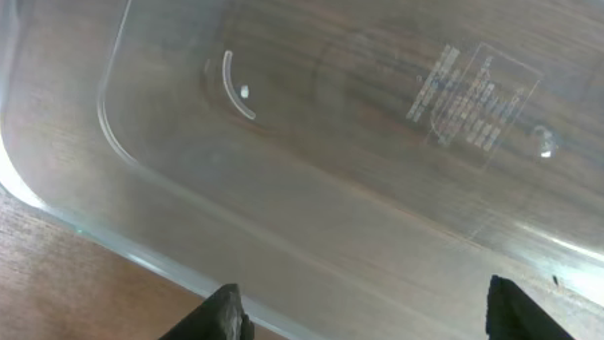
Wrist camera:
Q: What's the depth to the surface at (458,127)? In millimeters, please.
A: 184 millimeters
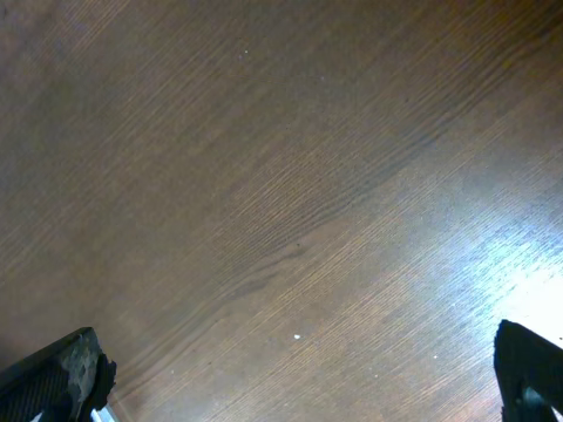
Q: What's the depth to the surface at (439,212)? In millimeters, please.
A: 343 millimeters
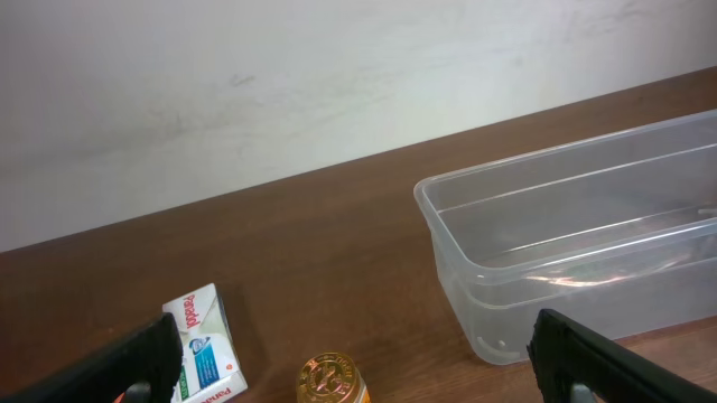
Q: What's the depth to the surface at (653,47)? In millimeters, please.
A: 642 millimeters
